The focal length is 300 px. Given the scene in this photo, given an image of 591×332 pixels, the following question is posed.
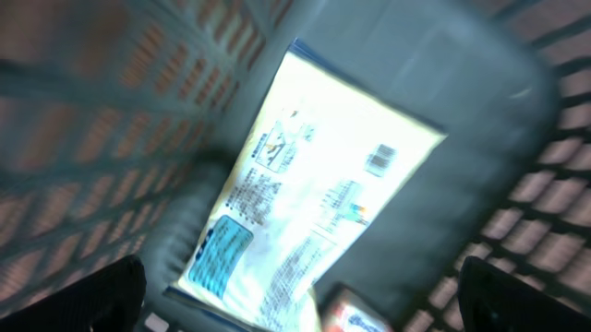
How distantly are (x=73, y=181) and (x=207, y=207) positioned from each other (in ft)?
0.484

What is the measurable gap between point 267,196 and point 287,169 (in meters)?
0.029

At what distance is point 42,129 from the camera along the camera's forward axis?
93mm

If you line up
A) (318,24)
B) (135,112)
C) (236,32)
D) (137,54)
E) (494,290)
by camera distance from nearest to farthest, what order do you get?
(494,290)
(137,54)
(135,112)
(236,32)
(318,24)

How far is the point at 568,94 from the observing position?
0.228 meters

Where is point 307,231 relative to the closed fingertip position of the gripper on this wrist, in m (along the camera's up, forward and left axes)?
(-0.021, 0.161, -0.011)

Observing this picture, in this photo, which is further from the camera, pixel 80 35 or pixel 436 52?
pixel 436 52

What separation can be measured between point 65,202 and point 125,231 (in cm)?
8.4

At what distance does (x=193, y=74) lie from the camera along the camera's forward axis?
0.156m

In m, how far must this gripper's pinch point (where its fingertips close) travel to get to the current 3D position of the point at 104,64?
0.093

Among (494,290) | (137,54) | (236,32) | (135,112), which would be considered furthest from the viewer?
(236,32)

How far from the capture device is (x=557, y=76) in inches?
8.99

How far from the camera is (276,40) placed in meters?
0.231

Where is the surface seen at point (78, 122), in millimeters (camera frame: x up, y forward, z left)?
(16, 105, 77)

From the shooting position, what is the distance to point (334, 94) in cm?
24.5

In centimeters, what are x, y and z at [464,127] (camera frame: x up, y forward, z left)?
(3.3, 25.4, -14.3)

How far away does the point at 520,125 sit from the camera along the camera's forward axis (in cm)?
25.1

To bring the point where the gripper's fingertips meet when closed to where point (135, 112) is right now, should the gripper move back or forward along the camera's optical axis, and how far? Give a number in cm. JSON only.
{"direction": "forward", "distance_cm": 3.7}

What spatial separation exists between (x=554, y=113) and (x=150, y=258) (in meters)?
0.364

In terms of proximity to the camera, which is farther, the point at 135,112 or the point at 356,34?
the point at 356,34

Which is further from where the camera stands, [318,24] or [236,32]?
[318,24]

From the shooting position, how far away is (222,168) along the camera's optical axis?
256 mm

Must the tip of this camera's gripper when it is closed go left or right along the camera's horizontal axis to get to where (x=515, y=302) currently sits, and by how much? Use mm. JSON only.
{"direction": "right", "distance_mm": 50}

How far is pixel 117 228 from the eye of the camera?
19.0 centimetres

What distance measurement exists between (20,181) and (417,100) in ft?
0.833

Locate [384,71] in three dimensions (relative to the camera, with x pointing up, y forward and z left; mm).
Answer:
(79, 248, -73)

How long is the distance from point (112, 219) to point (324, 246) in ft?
0.529
